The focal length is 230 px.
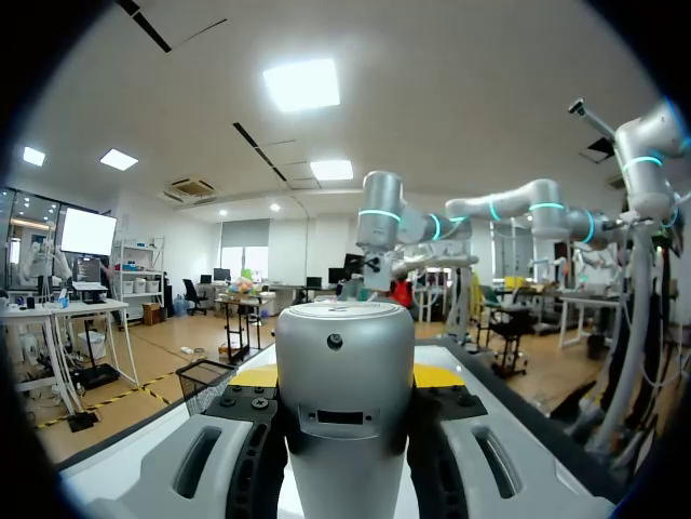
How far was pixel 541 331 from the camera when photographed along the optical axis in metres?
2.901

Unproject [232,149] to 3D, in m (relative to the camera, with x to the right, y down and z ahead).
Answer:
(-1.551, -1.545, 2.421)

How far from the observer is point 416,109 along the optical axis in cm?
183.3

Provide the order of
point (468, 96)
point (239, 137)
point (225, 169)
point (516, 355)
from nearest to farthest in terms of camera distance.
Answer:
1. point (468, 96)
2. point (516, 355)
3. point (239, 137)
4. point (225, 169)

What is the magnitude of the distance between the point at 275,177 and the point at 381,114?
7.160ft

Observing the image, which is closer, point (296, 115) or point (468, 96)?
point (468, 96)

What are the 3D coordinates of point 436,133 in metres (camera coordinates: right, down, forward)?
(1.003, -1.567, 2.209)

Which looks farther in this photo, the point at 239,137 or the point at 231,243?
the point at 231,243

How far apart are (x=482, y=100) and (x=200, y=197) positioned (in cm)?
498.4

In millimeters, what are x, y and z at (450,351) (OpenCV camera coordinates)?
(332, 281, 675)

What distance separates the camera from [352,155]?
9.385 feet

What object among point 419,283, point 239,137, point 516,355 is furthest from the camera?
point 419,283

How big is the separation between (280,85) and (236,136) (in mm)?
1062

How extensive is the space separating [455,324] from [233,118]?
3228 mm

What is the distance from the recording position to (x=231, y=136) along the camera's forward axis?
2117 millimetres

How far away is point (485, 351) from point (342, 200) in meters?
3.740

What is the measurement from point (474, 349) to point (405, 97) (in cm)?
246.0

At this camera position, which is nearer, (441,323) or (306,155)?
(306,155)

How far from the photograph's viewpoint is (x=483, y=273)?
179.06 inches

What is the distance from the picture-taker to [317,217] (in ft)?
16.603

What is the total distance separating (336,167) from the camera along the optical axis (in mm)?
3192

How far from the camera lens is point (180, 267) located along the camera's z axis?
13.899 feet

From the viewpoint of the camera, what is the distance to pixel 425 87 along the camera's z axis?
1481 millimetres
